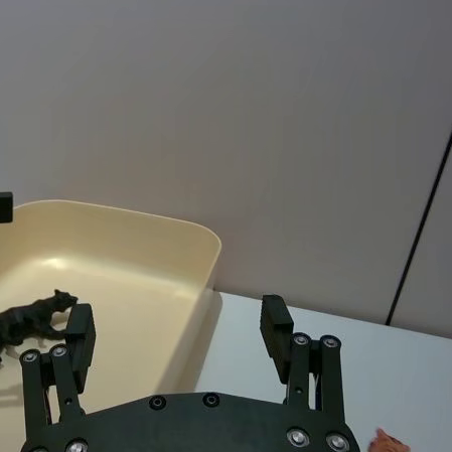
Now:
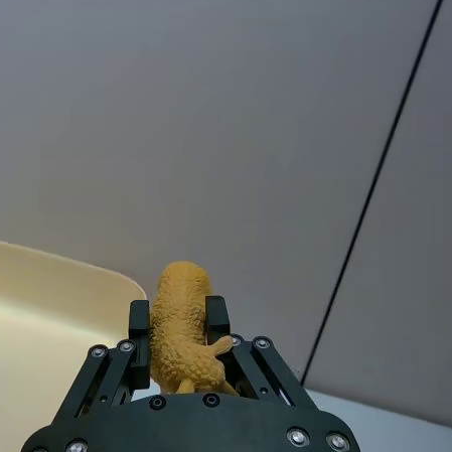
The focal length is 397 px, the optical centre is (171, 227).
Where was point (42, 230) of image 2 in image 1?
[117, 186]
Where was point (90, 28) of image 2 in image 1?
out of view
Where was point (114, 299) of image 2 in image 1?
[195, 250]
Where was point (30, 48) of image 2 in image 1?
[90, 3]
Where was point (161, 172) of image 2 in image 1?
[230, 116]
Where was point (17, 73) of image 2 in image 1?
[80, 32]
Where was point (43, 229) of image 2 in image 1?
[118, 185]
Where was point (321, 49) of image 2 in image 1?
out of view
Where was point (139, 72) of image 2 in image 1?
[200, 12]
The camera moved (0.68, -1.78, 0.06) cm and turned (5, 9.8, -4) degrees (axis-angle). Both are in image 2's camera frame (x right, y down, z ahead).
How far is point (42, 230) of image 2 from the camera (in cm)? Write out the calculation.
In image 1: (117, 186)
Lens distortion: small
With the camera's turn undone = (117, 186) rotated by (-5, -9.8, 4) degrees = (48, 214)
Shift in y = 214 - 230 = -16 px
Pixels from centre = 214 - 227 = -13 px
Depth = (focal length × move down - pixels from centre × move ahead) / shift = (397 × (-1.78) - (-13) × 0.06) / (-16) = (-706.66 - (-0.78)) / (-16) = -705.88 / (-16) = 44.1 cm
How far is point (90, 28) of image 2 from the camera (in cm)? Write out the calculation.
In image 1: out of view, so can't triangulate
Estimated depth ≈ 36.2 cm
